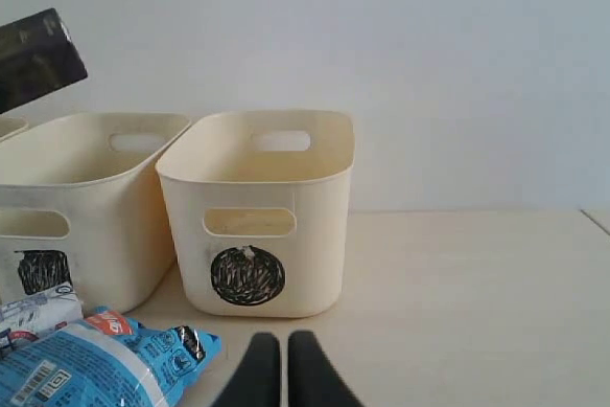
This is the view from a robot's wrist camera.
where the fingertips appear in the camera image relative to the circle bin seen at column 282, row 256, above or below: Below.
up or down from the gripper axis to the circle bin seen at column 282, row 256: Down.
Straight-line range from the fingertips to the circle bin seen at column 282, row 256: 32.7 cm.
